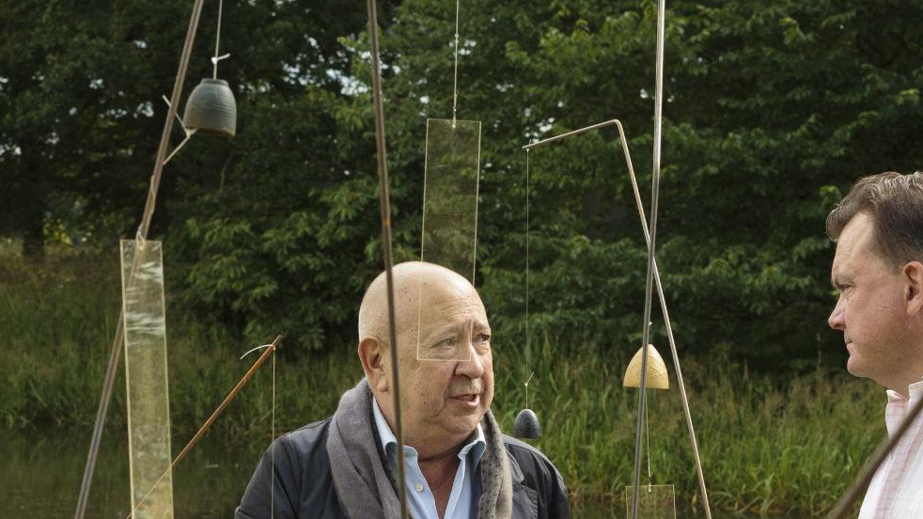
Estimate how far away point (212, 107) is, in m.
1.919
